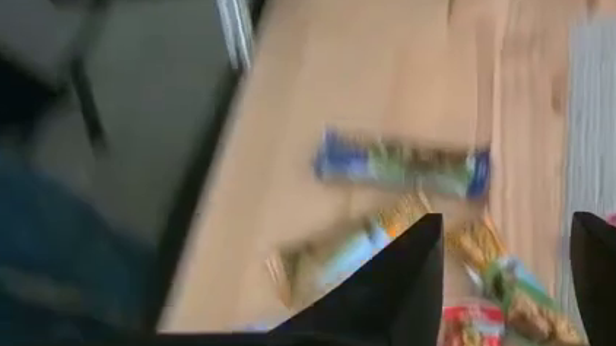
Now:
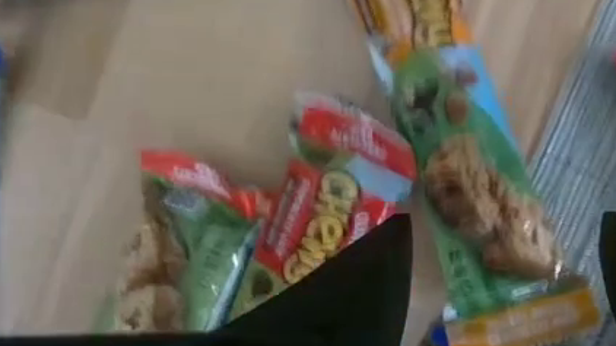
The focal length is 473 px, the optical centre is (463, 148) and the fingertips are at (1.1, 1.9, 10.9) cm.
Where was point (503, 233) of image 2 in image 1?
[553, 333]
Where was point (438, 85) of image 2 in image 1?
[501, 275]
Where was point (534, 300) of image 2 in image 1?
out of view
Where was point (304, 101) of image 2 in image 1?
[445, 304]
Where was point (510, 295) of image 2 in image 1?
out of view
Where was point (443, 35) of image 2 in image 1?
[497, 253]
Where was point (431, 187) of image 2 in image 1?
[513, 322]
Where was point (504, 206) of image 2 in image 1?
[549, 320]
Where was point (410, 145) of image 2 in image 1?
[498, 306]
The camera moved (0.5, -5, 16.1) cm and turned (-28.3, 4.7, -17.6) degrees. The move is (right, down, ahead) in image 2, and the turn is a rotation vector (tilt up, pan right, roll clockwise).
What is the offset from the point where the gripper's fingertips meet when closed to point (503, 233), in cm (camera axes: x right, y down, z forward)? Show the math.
Match in image 1: (553, 333)
Lens distortion: small
Corrected for the turn = (553, 333) rotated by (28.3, -4.7, 17.6) degrees = (488, 104)
Shift in y = 104 − 233 = -129 px
Pixels from centre = 104 − 148 = -44 px
Depth = (focal length × move down − pixels from centre × move ahead) / shift = (473 × (-5) − (-44) × 16.1) / (-129) = (-2365 − (-708.4)) / (-129) = -1656.6 / (-129) = 12.8 cm
Right of the camera = (x − centre x) × depth / focal length = (503 − 463) × 12.8 / 473 = 1.1 cm
Down from the camera = (y − centre y) × depth / focal length = (233 − 148) × 12.8 / 473 = 2.3 cm
From the fingertips = (right, down, depth) − fingertips = (1.1, 2.3, 12.8) − (1.1, 1.9, 10.9) = (0.0, 0.4, 1.9) cm
Would closing now pinch that exact spot? no
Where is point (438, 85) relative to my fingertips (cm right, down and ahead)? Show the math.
Match in image 1: (501, 275)
Lens distortion: small
Corrected for the turn = (501, 275) rotated by (28.3, -4.7, 17.6) degrees = (458, 40)
Shift in y = 40 − 85 = -45 px
Pixels from centre = 40 − 148 = -108 px
Depth = (focal length × move down − pixels from centre × move ahead) / shift = (473 × (-5) − (-108) × 16.1) / (-45) = (-2365 − (-1738.8)) / (-45) = -626.2 / (-45) = 13.9 cm
Right of the camera = (x − centre x) × depth / focal length = (438 − 463) × 13.9 / 473 = -0.7 cm
Down from the camera = (y − centre y) × depth / focal length = (85 − 148) × 13.9 / 473 = -1.9 cm
From the fingertips = (right, down, depth) − fingertips = (-0.7, -1.9, 13.9) − (1.1, 1.9, 10.9) = (-1.8, -3.8, 3.0) cm
Would closing now pinch that exact spot? no
